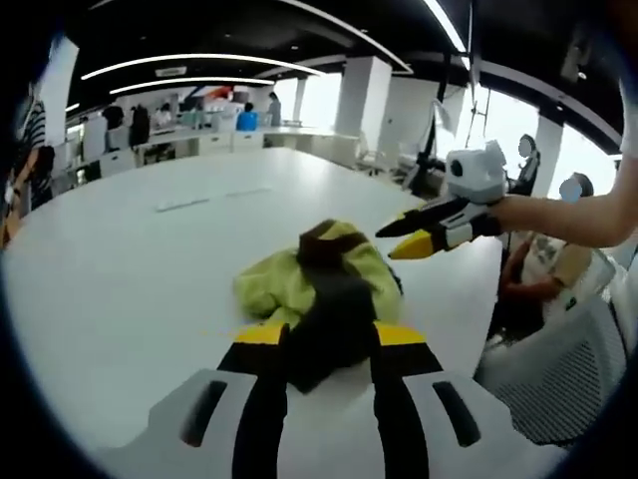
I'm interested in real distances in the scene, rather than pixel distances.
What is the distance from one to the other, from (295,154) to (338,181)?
45.2 cm

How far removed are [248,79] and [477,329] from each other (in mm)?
7288

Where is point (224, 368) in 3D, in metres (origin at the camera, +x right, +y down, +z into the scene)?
(-0.039, 0.050, 0.061)

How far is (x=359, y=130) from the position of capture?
12.129ft

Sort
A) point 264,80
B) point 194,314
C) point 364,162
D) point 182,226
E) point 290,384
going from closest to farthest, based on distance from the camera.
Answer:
point 290,384 → point 194,314 → point 182,226 → point 364,162 → point 264,80

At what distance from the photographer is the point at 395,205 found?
22.29 inches

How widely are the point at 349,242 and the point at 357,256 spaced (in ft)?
0.056

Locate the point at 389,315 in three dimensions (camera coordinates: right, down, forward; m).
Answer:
(0.055, 0.072, 0.176)

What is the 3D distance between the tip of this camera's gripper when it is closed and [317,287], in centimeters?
4.8

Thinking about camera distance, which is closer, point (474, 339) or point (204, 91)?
point (474, 339)

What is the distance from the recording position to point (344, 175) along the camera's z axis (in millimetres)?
759

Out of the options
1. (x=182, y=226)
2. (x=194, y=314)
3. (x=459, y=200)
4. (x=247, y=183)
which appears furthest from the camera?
(x=247, y=183)

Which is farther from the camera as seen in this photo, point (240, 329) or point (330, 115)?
point (330, 115)

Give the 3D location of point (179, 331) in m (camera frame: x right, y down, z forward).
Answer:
(-0.156, 0.101, 0.165)

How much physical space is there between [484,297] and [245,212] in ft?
1.554

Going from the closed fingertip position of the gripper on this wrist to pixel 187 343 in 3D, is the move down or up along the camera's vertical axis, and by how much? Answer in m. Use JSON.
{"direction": "down", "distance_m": 0.058}

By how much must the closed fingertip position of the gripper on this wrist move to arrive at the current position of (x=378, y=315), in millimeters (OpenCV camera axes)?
(46, 18, 44)

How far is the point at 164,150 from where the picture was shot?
125.70 inches

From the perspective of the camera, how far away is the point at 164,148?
3190 mm

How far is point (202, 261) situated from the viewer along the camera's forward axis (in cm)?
26.1

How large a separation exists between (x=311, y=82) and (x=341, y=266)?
6.322 metres

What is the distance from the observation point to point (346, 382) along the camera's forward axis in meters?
0.158

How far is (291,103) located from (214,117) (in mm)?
4257

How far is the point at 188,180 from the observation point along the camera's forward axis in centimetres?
52.8

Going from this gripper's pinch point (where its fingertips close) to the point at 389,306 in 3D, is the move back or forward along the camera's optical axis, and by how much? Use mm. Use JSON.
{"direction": "forward", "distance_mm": 56}

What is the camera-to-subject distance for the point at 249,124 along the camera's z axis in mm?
2135

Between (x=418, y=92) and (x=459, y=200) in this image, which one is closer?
(x=459, y=200)
